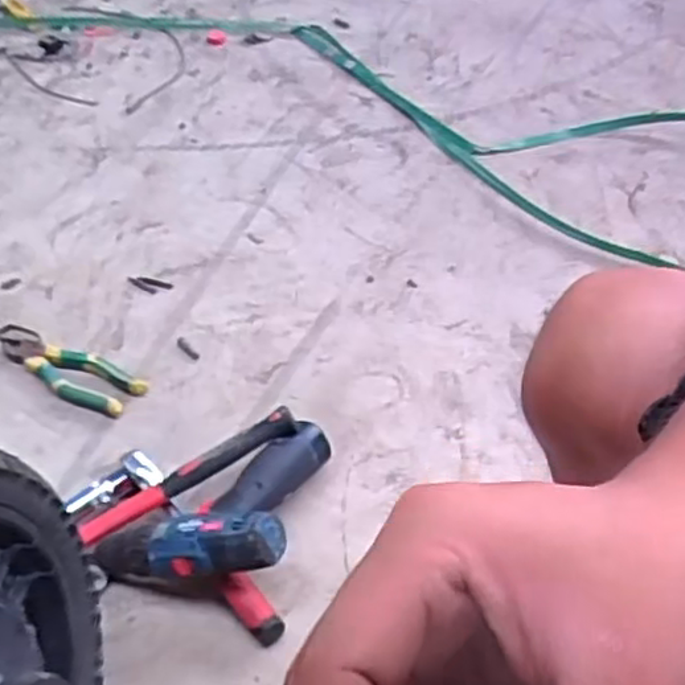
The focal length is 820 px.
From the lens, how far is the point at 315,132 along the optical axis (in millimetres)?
1302

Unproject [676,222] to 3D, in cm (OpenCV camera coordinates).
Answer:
(47.2, -17.0, 111.4)

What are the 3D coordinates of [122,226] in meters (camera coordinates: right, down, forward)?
(-0.293, -0.157, 1.162)

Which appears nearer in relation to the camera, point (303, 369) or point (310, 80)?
point (303, 369)

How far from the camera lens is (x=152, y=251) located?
1120 millimetres

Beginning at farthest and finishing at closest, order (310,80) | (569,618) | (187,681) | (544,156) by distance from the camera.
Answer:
(310,80) > (544,156) > (187,681) > (569,618)

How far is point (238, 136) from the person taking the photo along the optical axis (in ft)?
4.26

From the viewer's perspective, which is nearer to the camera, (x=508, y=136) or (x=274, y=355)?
(x=274, y=355)

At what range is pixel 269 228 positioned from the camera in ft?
3.73

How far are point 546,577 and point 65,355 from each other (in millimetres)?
883

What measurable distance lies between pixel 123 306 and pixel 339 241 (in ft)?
0.94

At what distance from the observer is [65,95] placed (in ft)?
4.71

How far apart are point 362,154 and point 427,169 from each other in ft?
0.35

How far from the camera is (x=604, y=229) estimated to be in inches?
42.75

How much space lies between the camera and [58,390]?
3.075 ft

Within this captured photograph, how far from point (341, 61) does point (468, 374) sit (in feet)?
2.63

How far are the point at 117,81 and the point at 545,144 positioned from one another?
73.3 centimetres

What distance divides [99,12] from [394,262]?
36.52 inches

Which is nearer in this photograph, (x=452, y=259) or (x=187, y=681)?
(x=187, y=681)

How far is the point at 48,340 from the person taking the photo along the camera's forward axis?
3.281ft

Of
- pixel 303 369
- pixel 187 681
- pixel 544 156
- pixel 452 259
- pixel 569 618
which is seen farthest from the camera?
pixel 544 156

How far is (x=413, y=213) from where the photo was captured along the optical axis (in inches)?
45.33

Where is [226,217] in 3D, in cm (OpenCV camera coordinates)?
(-15.6, -17.3, 117.0)
